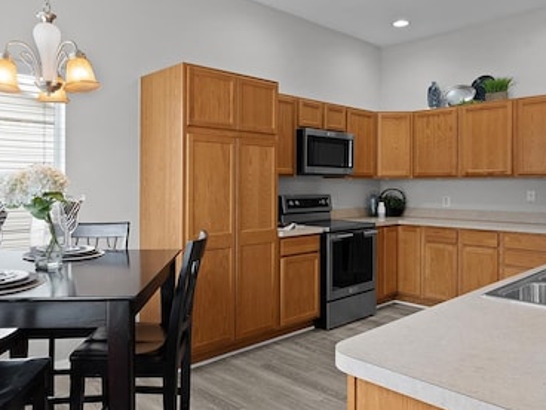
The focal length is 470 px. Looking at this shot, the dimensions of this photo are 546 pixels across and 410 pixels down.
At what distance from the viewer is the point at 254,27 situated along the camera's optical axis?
4.47 metres

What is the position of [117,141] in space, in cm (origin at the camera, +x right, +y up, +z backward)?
(-117, 48, -353)

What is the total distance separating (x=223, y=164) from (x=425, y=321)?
2.46 m

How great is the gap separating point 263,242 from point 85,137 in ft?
5.10

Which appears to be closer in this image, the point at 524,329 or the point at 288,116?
the point at 524,329

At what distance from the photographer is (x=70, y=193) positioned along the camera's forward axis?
3.35 m

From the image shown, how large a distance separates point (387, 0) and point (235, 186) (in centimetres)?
239

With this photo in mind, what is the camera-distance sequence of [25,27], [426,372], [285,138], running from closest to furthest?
[426,372]
[25,27]
[285,138]

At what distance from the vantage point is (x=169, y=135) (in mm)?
3378

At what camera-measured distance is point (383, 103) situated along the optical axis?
19.5ft

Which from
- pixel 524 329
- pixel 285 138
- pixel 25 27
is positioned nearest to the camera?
pixel 524 329

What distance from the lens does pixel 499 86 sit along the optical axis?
4.72 m

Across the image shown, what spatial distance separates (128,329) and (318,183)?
3628mm

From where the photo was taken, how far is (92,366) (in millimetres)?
1855

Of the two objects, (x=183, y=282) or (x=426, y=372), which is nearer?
(x=426, y=372)

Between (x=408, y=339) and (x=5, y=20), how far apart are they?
10.4 ft

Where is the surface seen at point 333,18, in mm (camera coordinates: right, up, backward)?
(630, 1954, -4893)

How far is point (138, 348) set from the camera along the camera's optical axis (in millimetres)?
2006

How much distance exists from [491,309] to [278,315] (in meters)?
2.65

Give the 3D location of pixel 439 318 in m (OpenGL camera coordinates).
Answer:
(0.45, -0.30, -1.27)

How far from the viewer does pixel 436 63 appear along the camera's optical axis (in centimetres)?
539

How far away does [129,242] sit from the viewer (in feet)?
11.8
